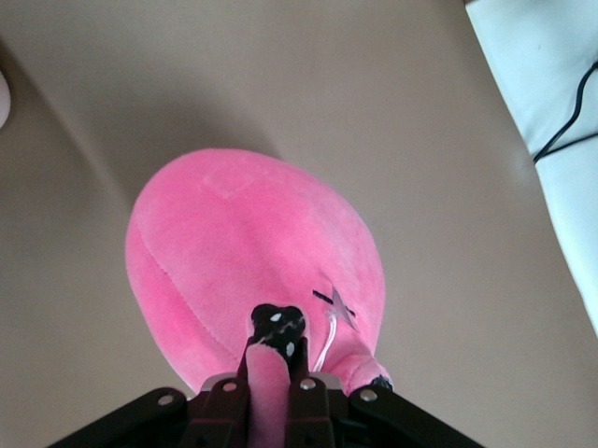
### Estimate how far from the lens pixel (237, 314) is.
18.4 cm

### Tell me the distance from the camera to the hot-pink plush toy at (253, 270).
19.4 cm

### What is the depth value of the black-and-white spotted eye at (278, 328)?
15.2 cm

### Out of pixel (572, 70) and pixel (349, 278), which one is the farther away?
pixel (572, 70)

